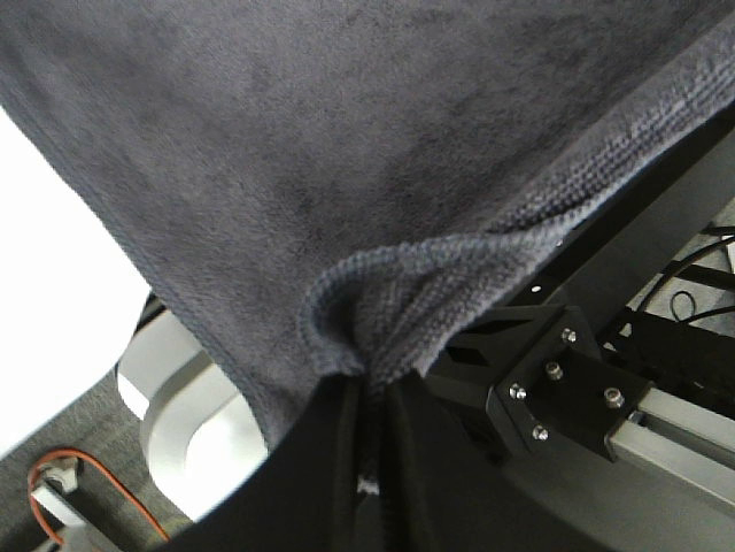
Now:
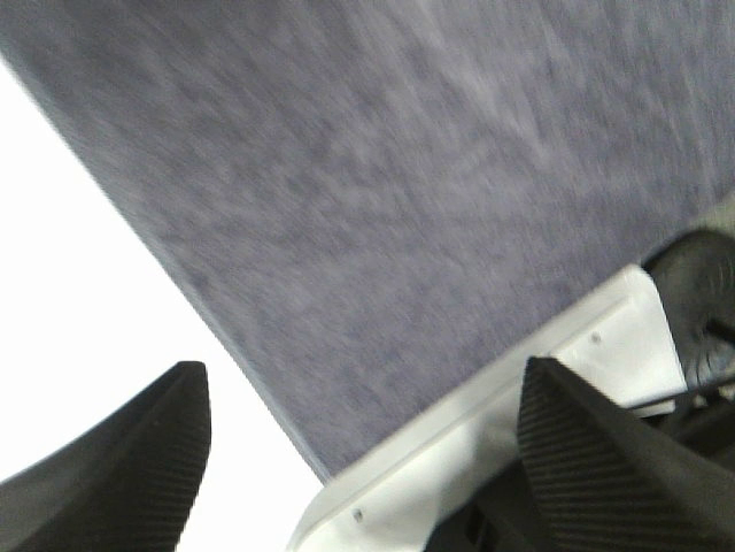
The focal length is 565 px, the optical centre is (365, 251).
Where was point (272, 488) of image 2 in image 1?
[97, 233]
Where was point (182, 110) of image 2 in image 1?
out of view
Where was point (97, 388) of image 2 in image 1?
out of view
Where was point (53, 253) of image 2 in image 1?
out of view
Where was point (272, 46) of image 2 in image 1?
out of view
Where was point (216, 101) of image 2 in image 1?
out of view
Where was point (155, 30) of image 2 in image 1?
out of view
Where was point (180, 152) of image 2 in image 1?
out of view
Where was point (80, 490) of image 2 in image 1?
on the gripper
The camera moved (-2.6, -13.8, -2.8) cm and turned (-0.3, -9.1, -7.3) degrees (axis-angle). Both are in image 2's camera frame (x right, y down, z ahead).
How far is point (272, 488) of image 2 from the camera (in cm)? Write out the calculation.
In image 1: (97, 233)
Lens distortion: small
Without the rotation = (97, 233) rotated by (0.3, 9.1, 7.3) degrees = (204, 205)
Shift in y = 205 − 488 = -283 px
Pixels from centre = 205 − 251 = -46 px
Depth = (focal length × move down − pixels from centre × move ahead) / shift = (565 × (-13.8) − (-46) × (-2.8)) / (-283) = (-7797 − 128.8) / (-283) = -7925.8 / (-283) = 28.0 cm
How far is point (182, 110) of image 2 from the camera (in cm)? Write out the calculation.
In image 1: out of view, so can't triangulate
Depth ≈ 22.4 cm
